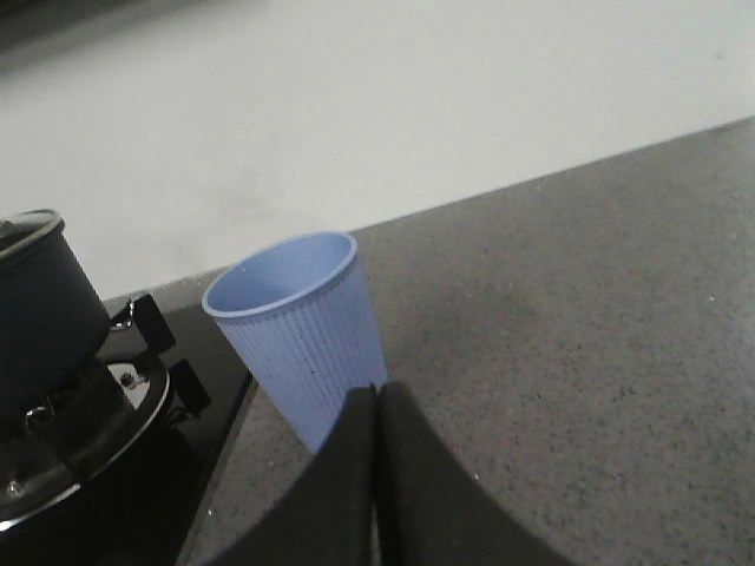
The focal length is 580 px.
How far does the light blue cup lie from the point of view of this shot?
Looking through the camera, the light blue cup is about 25.8 cm away.
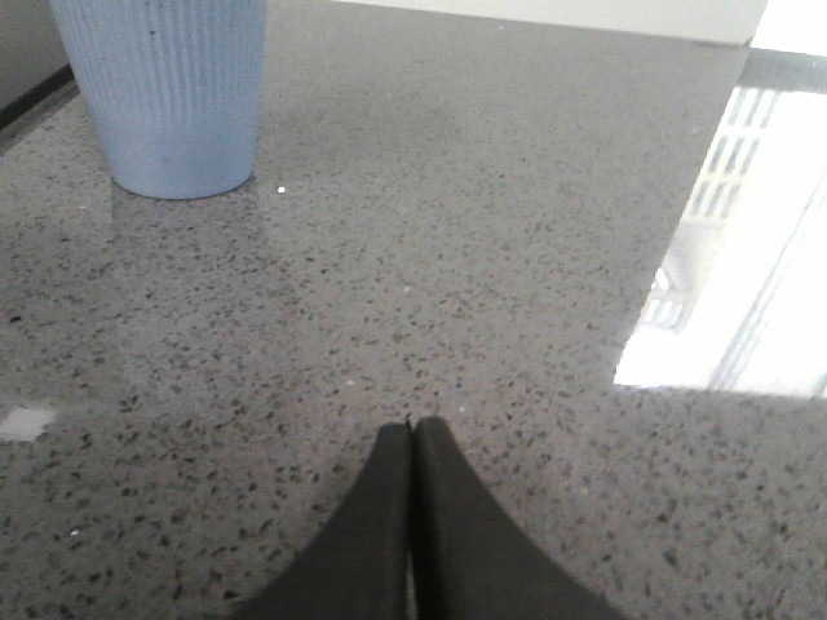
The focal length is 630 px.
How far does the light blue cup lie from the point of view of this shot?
Looking through the camera, the light blue cup is about 21.1 cm away.
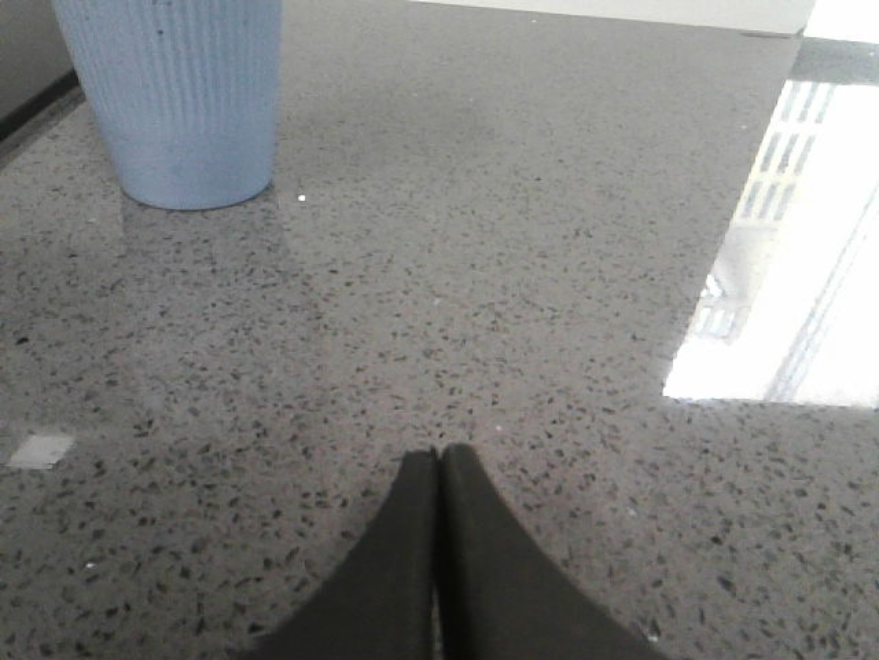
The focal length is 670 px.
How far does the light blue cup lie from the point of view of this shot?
Looking through the camera, the light blue cup is about 21.1 cm away.
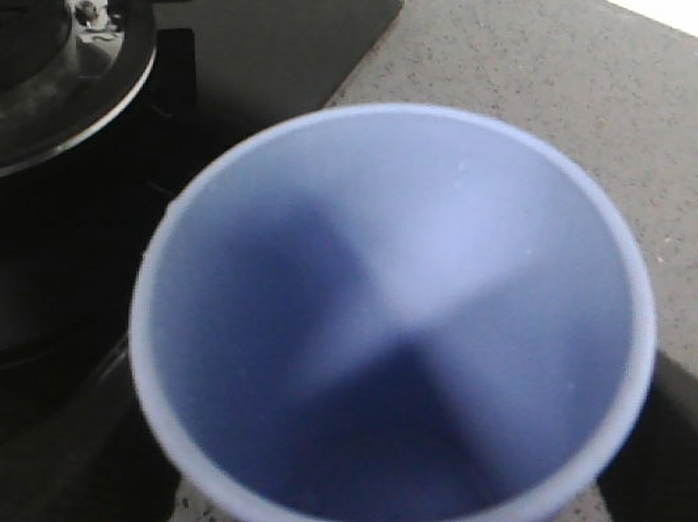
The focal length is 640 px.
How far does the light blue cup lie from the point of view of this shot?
Looking through the camera, the light blue cup is about 14.8 cm away.
